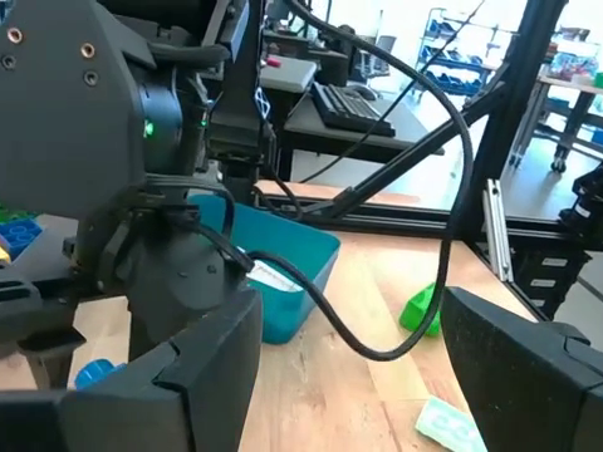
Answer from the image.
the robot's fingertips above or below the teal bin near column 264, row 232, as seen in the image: Below.
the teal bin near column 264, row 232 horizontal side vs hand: Left.
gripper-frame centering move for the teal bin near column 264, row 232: 6.4 centimetres left / 10.6 centimetres down.
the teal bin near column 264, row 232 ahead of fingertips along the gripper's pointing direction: 33.9 centimetres.
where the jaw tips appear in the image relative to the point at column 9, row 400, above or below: Above.
